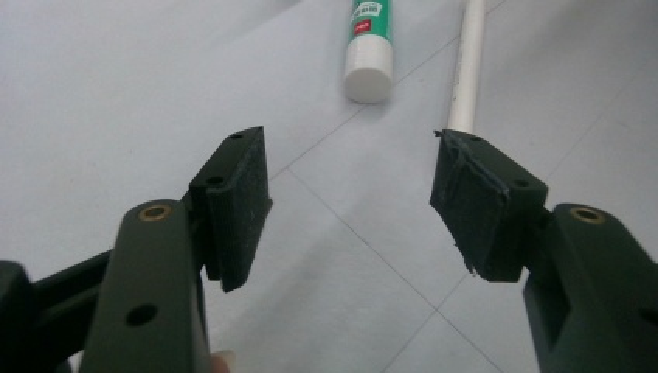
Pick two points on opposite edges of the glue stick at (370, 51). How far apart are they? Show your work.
True size ≈ 2.3 cm
Edges: (346, 51), (391, 51)
Apparent size = 391 - 346 = 45 px
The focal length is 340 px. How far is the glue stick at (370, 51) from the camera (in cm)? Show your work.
Distance from the camera = focal length · true size / apparent size = 340 · 2.3 / 45 = 17.4 cm
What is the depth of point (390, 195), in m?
0.157
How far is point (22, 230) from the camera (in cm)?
15.0
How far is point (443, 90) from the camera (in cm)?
19.0
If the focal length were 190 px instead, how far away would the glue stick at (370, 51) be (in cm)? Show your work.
Distance from the camera = focal length · true size / apparent size = 190 · 2.3 / 45 = 9.7 cm
